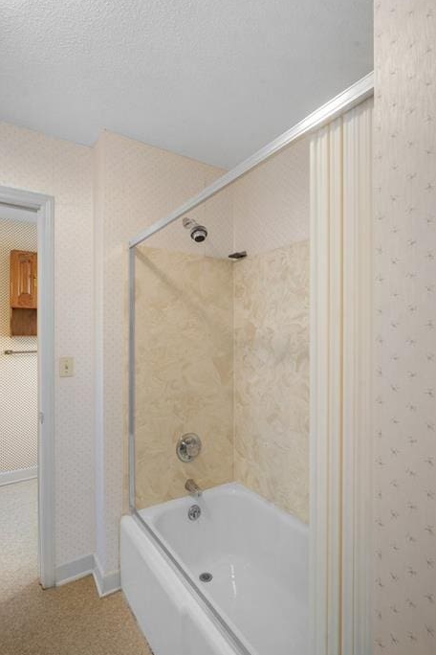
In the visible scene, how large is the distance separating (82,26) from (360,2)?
96 cm

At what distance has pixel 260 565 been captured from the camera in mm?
1788

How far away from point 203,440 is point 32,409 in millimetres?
2056

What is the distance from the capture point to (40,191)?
72.1 inches

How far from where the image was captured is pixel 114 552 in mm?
1772

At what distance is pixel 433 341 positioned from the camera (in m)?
0.55

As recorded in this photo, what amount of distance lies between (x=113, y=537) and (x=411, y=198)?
6.61 ft

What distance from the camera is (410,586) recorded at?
0.55 metres

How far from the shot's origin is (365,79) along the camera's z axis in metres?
0.68

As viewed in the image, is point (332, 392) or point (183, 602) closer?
point (332, 392)

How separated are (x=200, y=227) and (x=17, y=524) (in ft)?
8.11

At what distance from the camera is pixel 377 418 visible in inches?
24.5

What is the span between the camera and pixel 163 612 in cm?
130

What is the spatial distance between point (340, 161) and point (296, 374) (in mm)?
1172

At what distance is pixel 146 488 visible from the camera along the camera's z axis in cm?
188

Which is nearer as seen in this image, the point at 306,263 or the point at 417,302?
the point at 417,302

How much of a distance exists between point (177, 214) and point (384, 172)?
970 millimetres

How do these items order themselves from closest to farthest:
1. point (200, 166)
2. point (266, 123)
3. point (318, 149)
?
point (318, 149), point (266, 123), point (200, 166)

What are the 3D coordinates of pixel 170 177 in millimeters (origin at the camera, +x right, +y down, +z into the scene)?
(-289, -904, 2077)

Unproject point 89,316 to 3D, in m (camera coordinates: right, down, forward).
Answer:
(-0.75, -0.06, 1.95)

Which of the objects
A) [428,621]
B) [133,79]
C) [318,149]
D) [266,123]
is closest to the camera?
[428,621]

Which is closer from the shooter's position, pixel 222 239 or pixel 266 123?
pixel 266 123

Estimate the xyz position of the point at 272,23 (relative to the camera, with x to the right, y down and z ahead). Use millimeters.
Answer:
(189, -1067, 1232)
